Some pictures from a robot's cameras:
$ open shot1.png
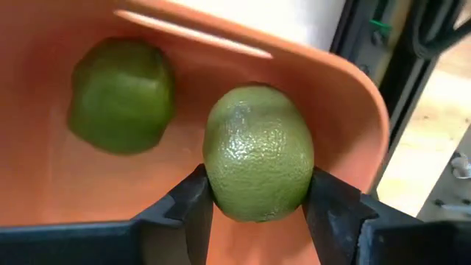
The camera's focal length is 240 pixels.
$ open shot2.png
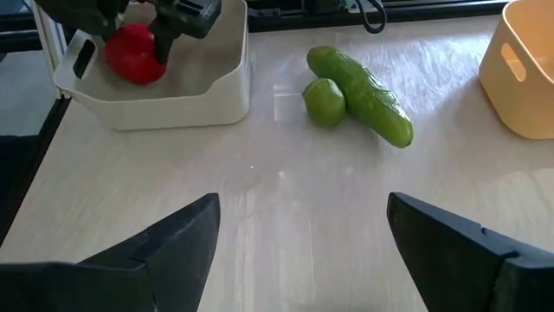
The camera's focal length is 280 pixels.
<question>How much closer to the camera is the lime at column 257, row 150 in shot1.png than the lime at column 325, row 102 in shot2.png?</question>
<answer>0.219m.</answer>
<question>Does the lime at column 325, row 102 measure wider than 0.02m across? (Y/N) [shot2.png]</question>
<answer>Y.</answer>
